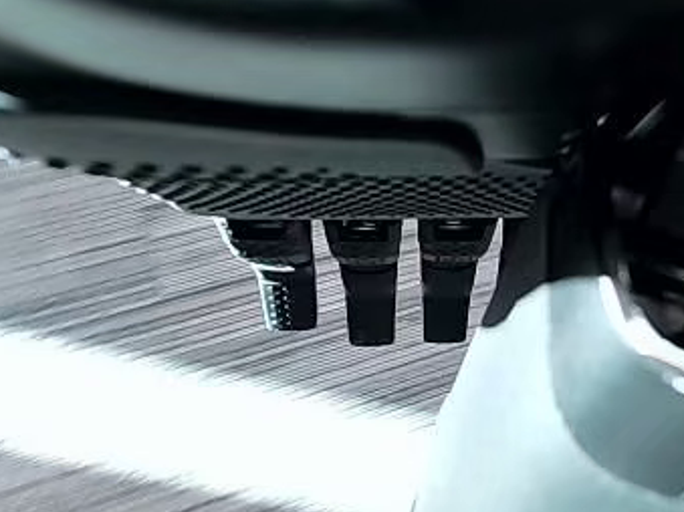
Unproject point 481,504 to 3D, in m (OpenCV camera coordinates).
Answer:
(0.024, 0.043, 0.101)

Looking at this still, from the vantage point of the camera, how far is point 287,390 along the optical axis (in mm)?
588

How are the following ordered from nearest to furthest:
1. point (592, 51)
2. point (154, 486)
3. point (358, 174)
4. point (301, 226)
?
point (592, 51)
point (358, 174)
point (301, 226)
point (154, 486)

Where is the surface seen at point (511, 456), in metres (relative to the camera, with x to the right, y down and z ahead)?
(0.025, 0.030, 0.087)

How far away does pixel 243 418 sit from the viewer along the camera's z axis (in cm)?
58.2

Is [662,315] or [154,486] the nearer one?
[662,315]

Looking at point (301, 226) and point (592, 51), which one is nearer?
point (592, 51)

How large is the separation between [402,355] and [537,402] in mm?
530

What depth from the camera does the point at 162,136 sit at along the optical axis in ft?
0.220

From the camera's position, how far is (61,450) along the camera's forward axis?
1.894 feet

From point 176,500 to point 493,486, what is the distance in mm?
528

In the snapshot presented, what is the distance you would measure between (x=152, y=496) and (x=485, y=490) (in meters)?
0.531

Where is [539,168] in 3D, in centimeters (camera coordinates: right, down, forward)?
(2.3, -1.0, 6.9)

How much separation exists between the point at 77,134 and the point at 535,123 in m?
0.046

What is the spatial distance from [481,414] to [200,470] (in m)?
0.524

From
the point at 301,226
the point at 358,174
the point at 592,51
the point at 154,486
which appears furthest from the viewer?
the point at 154,486

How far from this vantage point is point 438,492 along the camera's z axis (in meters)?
0.116

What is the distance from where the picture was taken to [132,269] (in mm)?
626

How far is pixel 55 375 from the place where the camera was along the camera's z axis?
59.8 centimetres

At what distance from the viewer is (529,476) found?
0.081 metres

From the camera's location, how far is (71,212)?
2.110 ft

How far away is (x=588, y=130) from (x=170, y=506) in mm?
580
